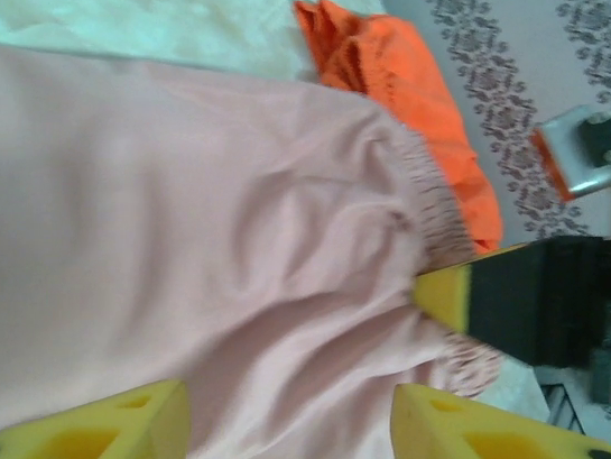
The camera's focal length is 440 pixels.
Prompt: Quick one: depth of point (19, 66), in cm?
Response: 18.9 cm

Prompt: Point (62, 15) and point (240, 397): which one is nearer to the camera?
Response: point (240, 397)

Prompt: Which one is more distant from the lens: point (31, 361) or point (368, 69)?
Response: point (368, 69)

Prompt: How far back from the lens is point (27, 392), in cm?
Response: 15.2 cm

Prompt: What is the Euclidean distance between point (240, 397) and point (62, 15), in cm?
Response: 23.5 cm

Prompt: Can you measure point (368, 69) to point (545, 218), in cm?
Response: 36.0 cm

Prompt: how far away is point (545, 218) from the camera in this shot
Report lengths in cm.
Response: 60.2 cm

